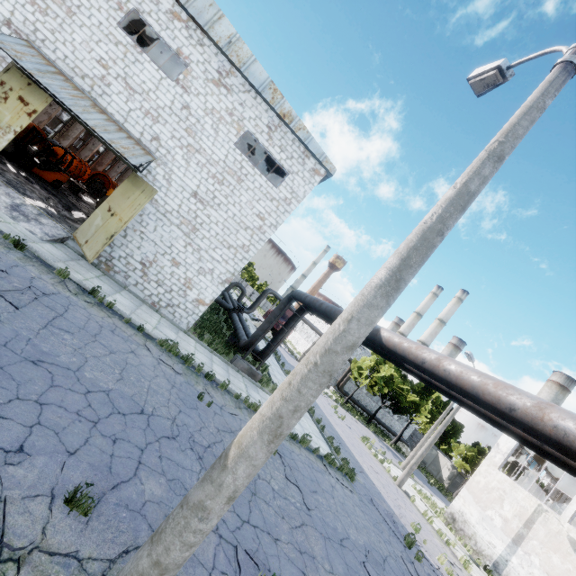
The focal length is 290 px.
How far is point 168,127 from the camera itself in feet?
42.9

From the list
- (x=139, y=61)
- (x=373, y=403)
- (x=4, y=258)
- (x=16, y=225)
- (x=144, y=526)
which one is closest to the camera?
(x=144, y=526)

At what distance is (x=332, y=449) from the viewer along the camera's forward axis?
15180 mm

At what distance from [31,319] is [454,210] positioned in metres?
8.55

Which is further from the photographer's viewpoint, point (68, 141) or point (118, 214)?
point (68, 141)

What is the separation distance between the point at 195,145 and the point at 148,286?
702cm

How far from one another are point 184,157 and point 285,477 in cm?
1361

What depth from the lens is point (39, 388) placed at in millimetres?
5109

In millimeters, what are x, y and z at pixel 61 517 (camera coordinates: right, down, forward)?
(-2894, 2928, 3682)

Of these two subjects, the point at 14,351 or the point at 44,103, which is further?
the point at 44,103

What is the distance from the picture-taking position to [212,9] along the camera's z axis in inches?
499

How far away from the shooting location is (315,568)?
6434 millimetres

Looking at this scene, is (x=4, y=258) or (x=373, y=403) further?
(x=373, y=403)

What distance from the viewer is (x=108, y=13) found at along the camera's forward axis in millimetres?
11945

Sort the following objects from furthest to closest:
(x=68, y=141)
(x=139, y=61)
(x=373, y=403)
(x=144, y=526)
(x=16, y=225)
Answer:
(x=373, y=403) → (x=68, y=141) → (x=139, y=61) → (x=16, y=225) → (x=144, y=526)

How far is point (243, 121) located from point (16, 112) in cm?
871

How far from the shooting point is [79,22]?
38.5 feet

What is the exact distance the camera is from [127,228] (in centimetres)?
1316

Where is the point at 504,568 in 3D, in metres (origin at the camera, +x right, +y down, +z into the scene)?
(12.61, 16.34, 16.78)

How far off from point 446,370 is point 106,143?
15.2m

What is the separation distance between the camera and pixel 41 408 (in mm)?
4812

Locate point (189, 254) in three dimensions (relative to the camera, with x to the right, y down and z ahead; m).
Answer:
(-4.80, -1.64, 14.02)

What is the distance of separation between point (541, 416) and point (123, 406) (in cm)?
755
